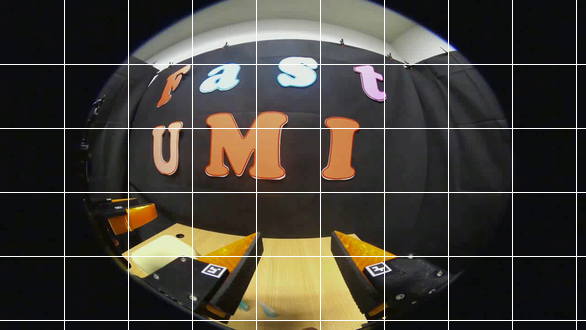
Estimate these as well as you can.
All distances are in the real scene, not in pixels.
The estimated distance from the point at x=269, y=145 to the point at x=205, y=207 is 0.480 m.
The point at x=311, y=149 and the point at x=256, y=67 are 0.534 m apart.
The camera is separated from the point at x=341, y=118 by 0.590 m.
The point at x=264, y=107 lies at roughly 0.565 m from the camera.
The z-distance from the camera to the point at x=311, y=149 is 0.604 m.
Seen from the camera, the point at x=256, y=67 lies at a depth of 0.533 m.
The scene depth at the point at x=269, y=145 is 0.584 m.
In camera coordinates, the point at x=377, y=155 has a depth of 0.631 m.
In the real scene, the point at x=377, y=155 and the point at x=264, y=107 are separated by 0.573 m, point to point.
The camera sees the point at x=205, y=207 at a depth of 0.633 m.
